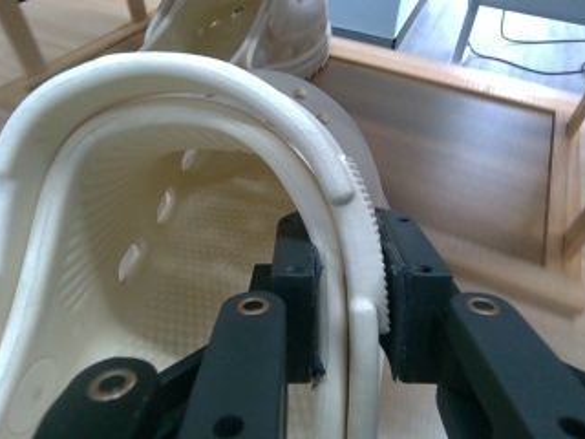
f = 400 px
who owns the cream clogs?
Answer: can't tell from the photo
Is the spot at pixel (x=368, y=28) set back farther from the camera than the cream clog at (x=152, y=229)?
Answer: Yes
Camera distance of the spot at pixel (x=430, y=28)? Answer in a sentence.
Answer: The camera is separated from the spot at pixel (x=430, y=28) by 1.872 m.
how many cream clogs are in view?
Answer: two
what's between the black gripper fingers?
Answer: The rim and strap of a cream clog are between the fingers.
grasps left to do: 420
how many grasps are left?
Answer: 420 grasps
